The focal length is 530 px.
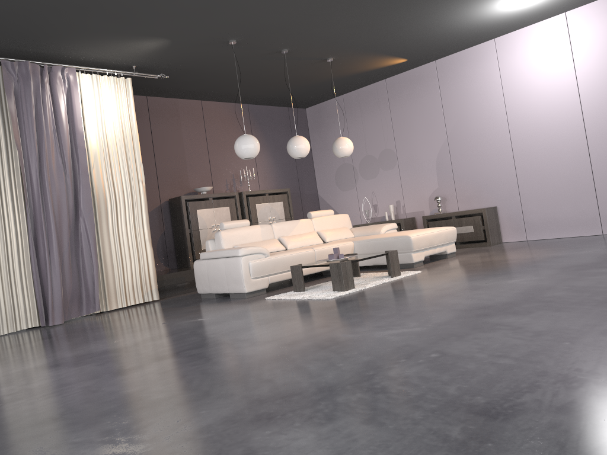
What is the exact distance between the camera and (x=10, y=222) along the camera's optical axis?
5528 mm

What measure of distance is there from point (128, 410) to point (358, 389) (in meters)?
0.98

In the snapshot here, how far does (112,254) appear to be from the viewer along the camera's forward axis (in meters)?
6.25

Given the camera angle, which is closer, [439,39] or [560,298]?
[560,298]

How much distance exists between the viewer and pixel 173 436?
1.85 metres

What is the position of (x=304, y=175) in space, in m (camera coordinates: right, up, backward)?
(0.02, 0.52, -10.30)

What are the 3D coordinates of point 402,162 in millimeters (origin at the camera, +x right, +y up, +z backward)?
(1694, 679, -9012)

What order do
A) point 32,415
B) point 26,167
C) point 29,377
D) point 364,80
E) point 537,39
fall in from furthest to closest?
point 364,80 > point 537,39 > point 26,167 > point 29,377 > point 32,415

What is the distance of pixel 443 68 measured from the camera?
8336 millimetres

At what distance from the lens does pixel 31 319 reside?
18.2ft

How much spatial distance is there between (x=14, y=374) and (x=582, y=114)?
6.98m

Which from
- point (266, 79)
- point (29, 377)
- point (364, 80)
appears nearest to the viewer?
point (29, 377)

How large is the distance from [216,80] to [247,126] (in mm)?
1725

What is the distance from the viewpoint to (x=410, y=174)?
29.2 feet

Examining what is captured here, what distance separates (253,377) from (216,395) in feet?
0.81

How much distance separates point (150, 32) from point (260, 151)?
4064 millimetres

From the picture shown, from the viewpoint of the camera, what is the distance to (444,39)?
7.43 m

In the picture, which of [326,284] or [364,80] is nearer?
[326,284]

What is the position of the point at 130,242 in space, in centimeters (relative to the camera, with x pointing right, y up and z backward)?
(-212, -50, -641)

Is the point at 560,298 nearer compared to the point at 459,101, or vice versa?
the point at 560,298

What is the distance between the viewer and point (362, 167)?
9638 millimetres

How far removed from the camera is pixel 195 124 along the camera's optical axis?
8.68m

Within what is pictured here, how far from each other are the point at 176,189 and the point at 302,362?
6.10m
